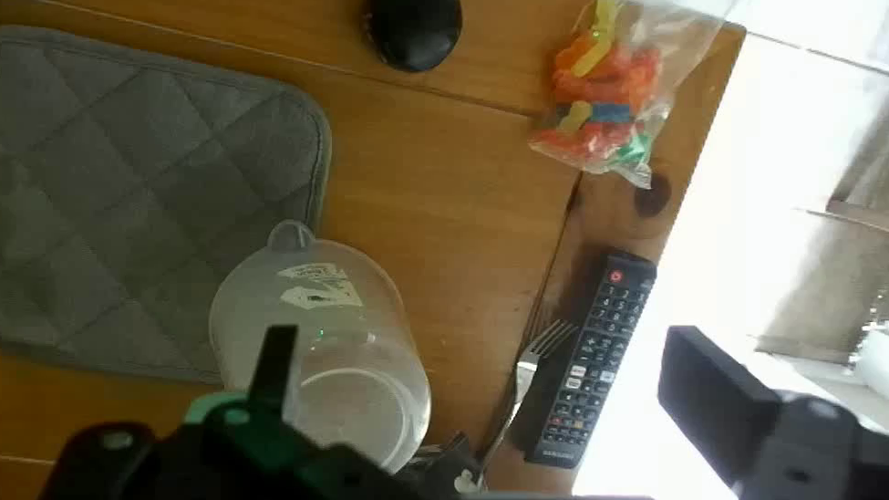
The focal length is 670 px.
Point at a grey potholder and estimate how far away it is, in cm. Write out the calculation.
Pixel: (133, 188)
Opposite edges: (74, 364), (124, 48)
Apparent size = sqrt((124 - 74)^2 + (364 - 48)^2) = 320 px
Actual size: about 20.8 cm
Distance from the camera = focal length * actual size / apparent size = 670 * 20.8 / 320 = 43.5 cm
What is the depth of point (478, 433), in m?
0.514
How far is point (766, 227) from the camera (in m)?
1.455
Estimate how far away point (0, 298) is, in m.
0.429
